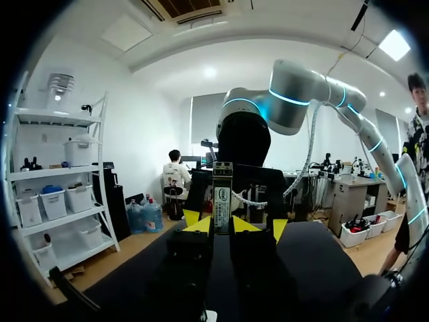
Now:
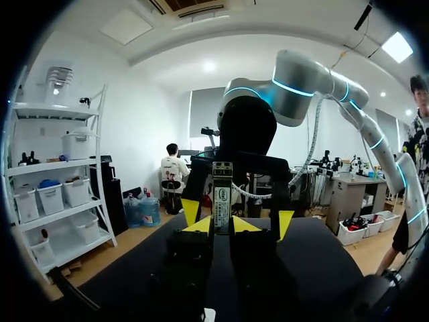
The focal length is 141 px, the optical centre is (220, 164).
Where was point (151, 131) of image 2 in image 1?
[153, 138]
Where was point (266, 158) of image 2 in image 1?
[262, 170]
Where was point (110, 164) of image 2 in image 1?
[113, 171]
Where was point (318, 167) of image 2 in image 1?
[319, 170]
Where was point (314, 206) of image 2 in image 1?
[316, 210]
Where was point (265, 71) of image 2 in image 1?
[264, 75]
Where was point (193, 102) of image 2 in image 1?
[194, 109]
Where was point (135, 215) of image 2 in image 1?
[138, 221]
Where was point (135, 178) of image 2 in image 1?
[138, 185]
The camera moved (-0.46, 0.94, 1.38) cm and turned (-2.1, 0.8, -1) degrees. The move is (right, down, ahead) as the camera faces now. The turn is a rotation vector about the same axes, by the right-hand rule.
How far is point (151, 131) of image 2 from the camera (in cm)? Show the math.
In image 1: (153, 138)
Lens distortion: too large to triangulate
Depth by eye ~ 243.7 cm
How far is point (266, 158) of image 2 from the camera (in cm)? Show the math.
In image 1: (262, 170)
Lens distortion: small
With the camera's turn undone = (262, 170) rotated by (2.1, -0.8, 1) degrees = (260, 166)
Parallax in y = 166 - 158 = 8 px, too small to triangulate
Depth by eye ~ 18.3 cm
